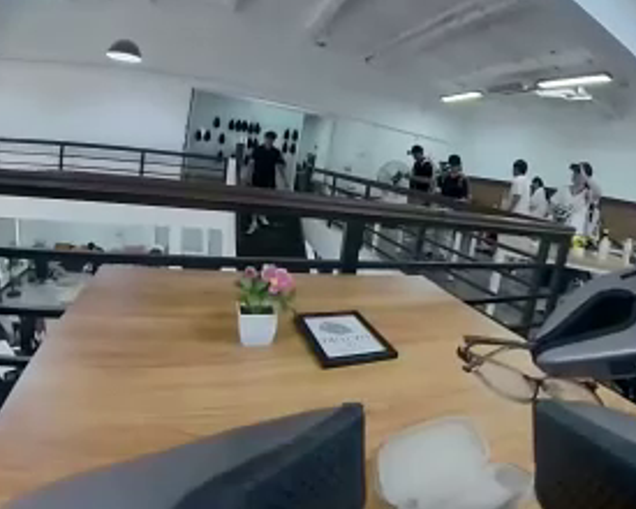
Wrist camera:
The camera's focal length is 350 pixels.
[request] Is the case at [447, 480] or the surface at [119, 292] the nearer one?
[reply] The case at [447, 480].
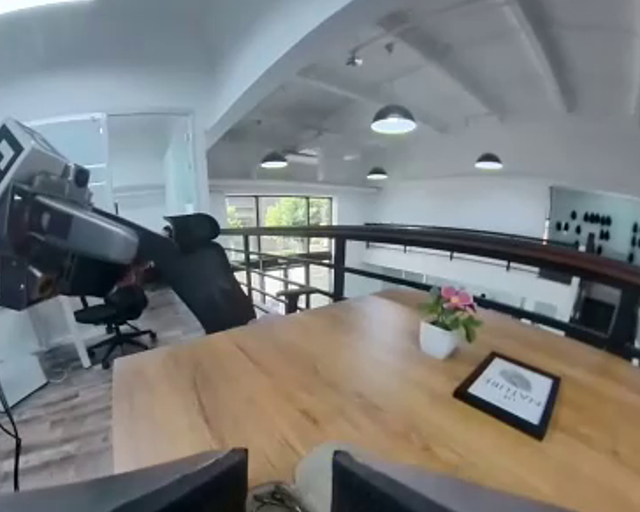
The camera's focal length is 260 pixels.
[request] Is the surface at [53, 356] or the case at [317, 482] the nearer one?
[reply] The case at [317, 482].
